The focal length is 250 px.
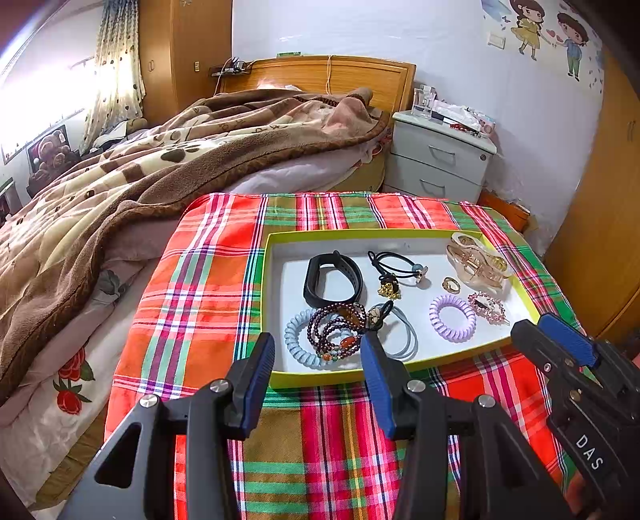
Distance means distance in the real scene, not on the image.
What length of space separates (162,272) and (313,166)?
17.69 inches

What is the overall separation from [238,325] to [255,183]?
1.196ft

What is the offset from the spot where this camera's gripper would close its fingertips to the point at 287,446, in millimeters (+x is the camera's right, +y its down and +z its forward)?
(-19, 83, 9)

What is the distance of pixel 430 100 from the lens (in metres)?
0.715

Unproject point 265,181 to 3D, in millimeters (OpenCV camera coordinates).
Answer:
(-110, -199, 491)

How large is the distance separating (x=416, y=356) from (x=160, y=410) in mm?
190

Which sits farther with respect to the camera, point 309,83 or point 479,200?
point 309,83

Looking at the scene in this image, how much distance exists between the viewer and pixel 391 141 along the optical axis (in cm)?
80.9

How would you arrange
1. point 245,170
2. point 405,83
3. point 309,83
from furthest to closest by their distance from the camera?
1. point 309,83
2. point 405,83
3. point 245,170

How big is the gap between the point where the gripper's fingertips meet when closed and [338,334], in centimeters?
7.6

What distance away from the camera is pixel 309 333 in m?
0.195

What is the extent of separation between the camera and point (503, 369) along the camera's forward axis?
0.175 meters

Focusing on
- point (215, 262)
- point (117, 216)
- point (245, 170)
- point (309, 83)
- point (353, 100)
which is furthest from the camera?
point (309, 83)

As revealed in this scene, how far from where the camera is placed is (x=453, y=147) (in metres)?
0.688

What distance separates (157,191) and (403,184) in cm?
84.5

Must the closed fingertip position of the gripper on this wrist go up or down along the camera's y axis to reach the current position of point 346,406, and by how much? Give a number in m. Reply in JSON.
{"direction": "down", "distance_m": 0.061}

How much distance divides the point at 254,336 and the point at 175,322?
8.0 centimetres

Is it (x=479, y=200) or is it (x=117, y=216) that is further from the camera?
(x=479, y=200)

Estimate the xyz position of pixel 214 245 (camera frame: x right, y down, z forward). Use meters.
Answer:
(-0.119, -0.035, 0.269)

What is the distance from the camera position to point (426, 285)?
0.247 m

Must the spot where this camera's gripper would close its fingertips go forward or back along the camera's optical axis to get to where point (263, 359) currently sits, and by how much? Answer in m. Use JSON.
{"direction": "back", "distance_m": 0.033}

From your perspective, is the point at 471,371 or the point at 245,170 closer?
the point at 471,371

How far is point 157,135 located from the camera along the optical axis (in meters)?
0.745

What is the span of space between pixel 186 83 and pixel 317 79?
98.5 cm

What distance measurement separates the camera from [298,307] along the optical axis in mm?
223

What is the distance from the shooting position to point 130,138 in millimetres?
1295

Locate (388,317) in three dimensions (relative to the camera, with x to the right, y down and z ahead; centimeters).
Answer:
(6.6, 3.9, 21.6)
